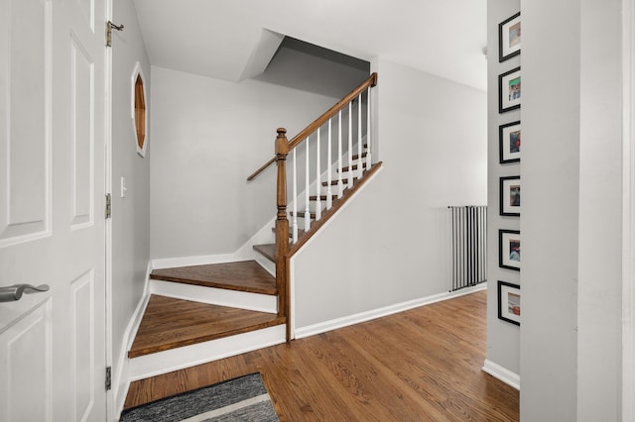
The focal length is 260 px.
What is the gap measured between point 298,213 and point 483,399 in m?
2.22

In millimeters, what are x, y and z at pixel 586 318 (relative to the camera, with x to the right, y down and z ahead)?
(839, 335, 817)

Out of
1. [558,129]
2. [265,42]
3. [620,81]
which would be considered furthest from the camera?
[265,42]

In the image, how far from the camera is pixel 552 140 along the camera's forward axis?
3.25 feet

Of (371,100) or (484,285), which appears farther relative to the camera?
(484,285)

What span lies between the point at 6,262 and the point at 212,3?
2.03m

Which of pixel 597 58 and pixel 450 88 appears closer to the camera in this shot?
pixel 597 58

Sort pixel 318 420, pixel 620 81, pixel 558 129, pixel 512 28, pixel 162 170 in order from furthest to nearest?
pixel 162 170, pixel 512 28, pixel 318 420, pixel 558 129, pixel 620 81

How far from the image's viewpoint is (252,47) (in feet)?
7.79

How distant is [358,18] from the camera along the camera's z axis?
203 centimetres

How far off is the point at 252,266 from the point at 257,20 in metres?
2.27

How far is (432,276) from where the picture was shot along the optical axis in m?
2.84

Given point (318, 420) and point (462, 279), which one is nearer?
point (318, 420)

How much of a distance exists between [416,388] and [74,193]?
6.24 feet

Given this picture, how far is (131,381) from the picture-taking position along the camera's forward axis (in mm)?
1590

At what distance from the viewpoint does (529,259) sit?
1.07 metres

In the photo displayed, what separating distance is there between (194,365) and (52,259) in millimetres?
1322

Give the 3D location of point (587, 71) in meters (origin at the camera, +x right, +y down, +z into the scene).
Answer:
(0.85, -0.44, 0.83)

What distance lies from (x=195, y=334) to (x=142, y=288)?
80cm

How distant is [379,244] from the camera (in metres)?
2.53

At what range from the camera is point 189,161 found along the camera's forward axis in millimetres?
2914

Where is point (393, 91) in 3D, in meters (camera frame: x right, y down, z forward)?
(0.76, -1.19, 2.61)

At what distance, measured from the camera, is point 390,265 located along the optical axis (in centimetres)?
260
